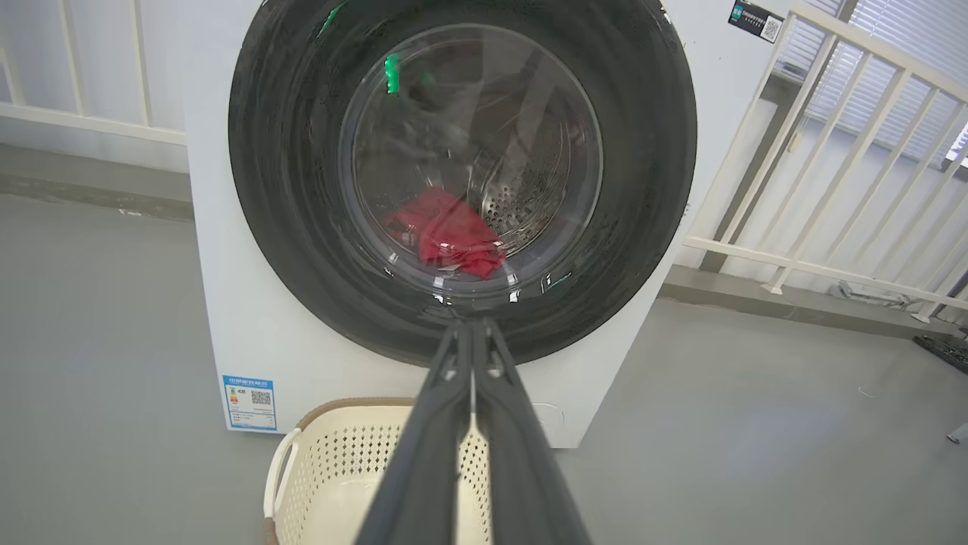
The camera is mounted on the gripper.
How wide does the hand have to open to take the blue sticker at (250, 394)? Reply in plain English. Around 6.2 centimetres across.
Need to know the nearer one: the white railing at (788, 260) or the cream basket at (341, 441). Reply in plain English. The cream basket is nearer the lens.
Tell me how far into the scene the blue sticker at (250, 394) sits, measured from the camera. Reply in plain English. I'd estimate 46.8 centimetres.
